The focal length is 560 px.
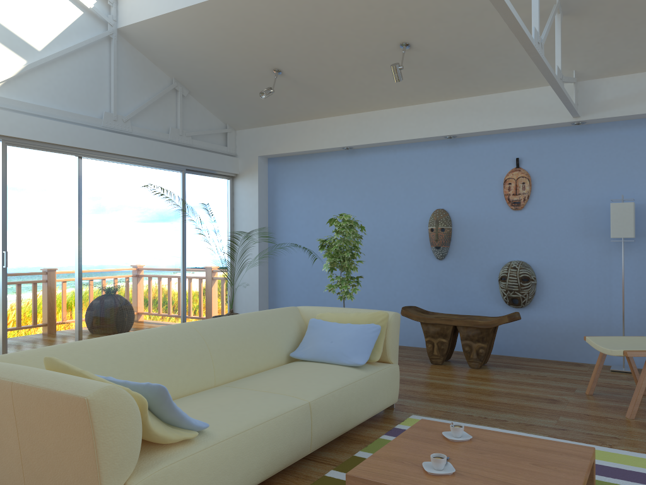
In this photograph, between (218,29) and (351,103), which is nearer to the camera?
(218,29)

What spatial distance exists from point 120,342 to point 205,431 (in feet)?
2.48

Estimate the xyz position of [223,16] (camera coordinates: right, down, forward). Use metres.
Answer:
(-0.91, -2.05, 5.08)

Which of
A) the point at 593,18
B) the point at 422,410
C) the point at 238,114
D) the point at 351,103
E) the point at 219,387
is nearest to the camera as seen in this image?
the point at 219,387

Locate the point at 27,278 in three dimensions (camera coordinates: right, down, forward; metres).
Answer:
(-2.52, 0.31, 4.76)

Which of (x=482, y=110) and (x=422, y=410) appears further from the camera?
(x=482, y=110)

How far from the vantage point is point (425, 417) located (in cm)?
350

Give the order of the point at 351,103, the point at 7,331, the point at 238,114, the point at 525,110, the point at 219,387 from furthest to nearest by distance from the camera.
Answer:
the point at 238,114, the point at 351,103, the point at 525,110, the point at 7,331, the point at 219,387

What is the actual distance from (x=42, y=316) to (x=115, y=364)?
8.93 ft

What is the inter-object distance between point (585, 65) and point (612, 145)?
778mm

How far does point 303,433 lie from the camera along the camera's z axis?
2669 millimetres

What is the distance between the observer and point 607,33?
4.42 meters

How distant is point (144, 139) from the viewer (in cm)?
575

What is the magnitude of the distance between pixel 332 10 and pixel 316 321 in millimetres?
2673

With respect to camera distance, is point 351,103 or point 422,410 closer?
point 422,410

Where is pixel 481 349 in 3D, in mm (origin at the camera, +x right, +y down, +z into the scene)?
(1393, 939, 4912)

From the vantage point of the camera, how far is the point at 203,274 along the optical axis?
666 centimetres

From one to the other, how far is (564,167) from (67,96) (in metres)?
4.65

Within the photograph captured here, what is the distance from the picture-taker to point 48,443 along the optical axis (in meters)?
1.88

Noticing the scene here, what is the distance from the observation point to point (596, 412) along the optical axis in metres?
3.64

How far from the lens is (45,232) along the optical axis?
490cm

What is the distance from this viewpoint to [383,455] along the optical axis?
235 cm

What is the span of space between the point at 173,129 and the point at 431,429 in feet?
15.2
